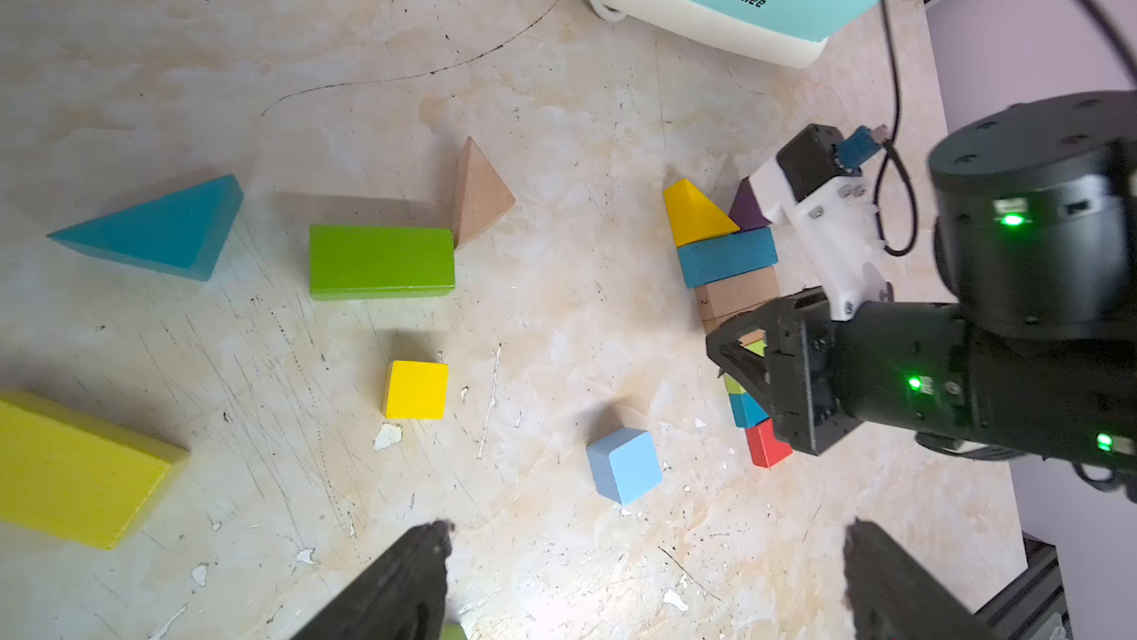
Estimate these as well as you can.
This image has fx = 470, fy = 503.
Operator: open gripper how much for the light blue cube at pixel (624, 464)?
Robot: That'd be about 40mm.
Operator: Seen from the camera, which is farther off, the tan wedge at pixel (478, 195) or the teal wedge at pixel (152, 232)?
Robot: Probably the tan wedge.
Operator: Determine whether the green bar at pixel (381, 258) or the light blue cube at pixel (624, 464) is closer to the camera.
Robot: The green bar, it seems.
